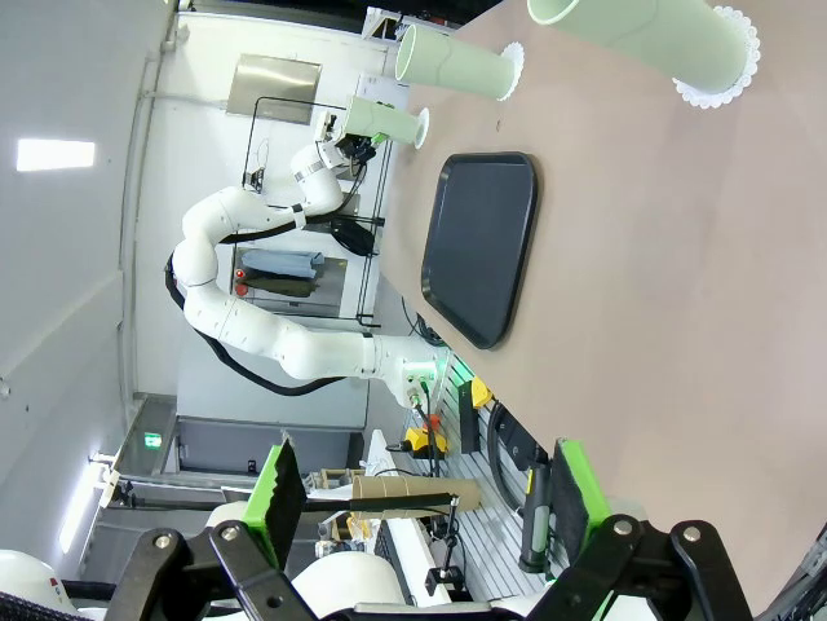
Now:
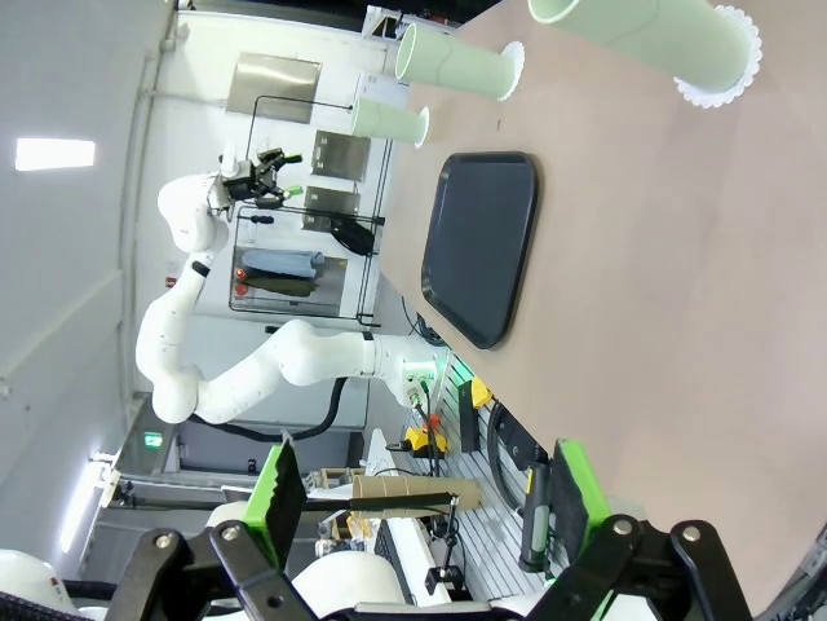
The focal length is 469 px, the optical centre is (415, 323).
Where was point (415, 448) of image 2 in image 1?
[415, 448]
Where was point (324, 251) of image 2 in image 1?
[324, 252]
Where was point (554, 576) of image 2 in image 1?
[555, 577]
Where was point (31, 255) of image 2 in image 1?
[31, 256]
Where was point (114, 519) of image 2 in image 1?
[114, 519]
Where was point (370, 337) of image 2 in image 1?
[370, 336]
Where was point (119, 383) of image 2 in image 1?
[119, 384]
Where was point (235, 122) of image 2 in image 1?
[236, 123]
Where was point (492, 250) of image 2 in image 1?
[492, 250]
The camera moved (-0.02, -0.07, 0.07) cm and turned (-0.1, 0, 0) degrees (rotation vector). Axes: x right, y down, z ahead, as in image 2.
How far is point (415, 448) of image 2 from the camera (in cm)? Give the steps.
Same point in image 1: (415, 448)
Lens distortion: small
Without the rotation = (415, 448) rotated by (0.1, 0, 0) degrees = (415, 447)
Parallax in y = 447 - 448 = -1 px, too small to triangulate
Depth by eye ~ 106.2 cm
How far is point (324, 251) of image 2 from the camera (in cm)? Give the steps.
Same point in image 1: (324, 252)
Lens distortion: small
Without the rotation = (324, 252) rotated by (0.1, 0, 0) degrees = (324, 251)
Parallax in x = 324 - 324 = 0 px, too small to triangulate
Depth by eye ~ 440.2 cm
